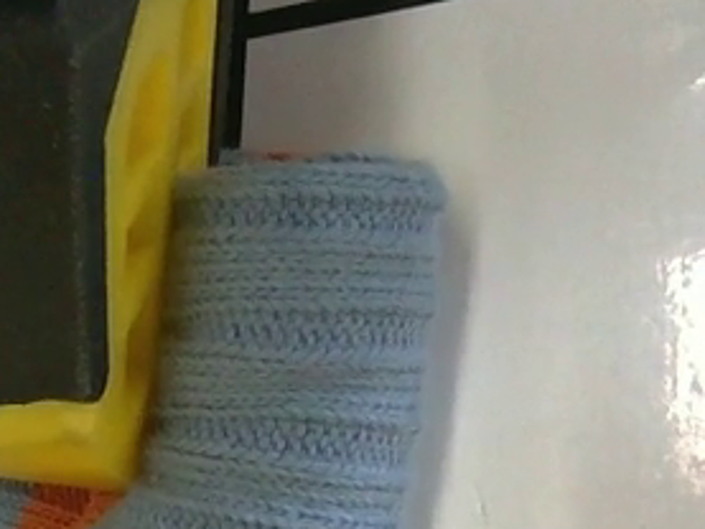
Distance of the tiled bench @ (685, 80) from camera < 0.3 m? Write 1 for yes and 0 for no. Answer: 1
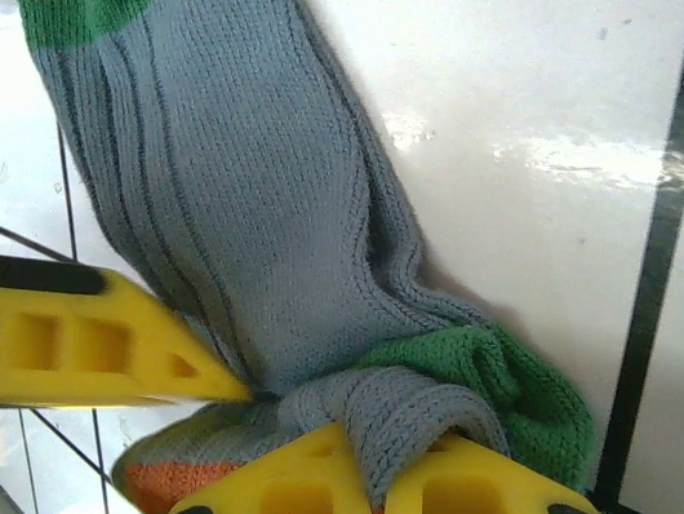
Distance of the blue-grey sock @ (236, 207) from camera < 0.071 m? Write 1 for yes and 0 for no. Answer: 0
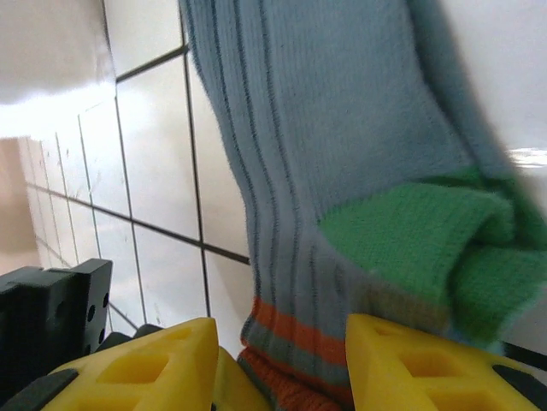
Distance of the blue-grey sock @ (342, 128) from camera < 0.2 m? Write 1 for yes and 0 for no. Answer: 1
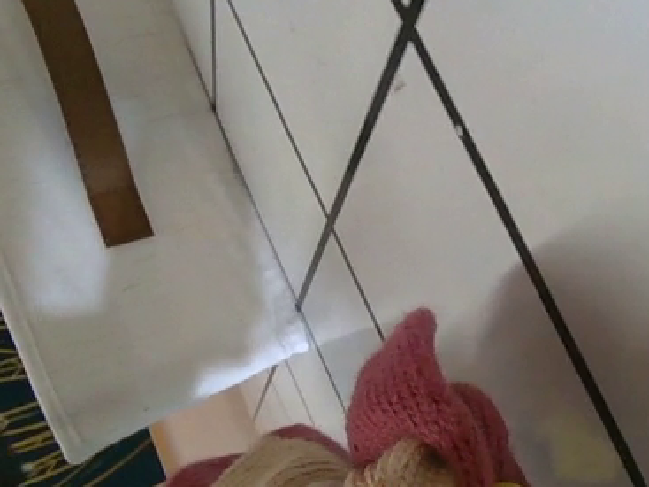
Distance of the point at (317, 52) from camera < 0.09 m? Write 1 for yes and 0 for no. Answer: 0
